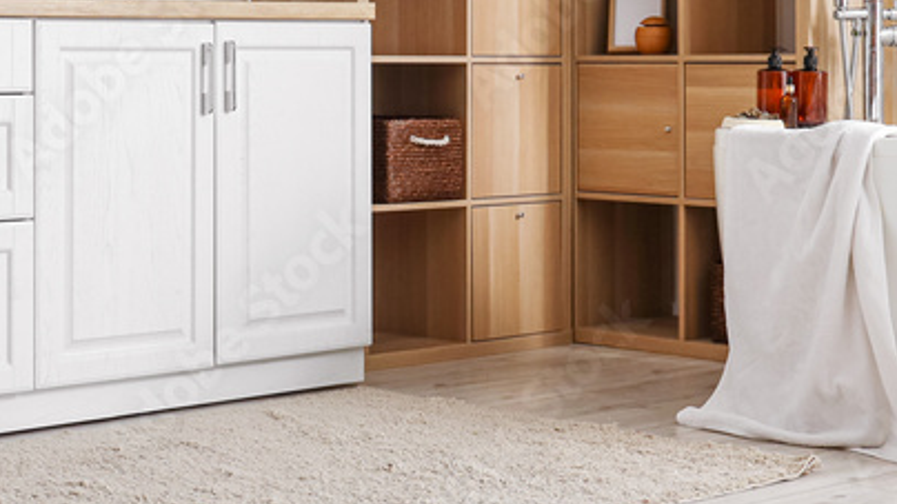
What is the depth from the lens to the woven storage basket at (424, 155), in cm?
463.3
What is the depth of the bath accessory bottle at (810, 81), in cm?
388.9
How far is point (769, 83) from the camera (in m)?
4.117
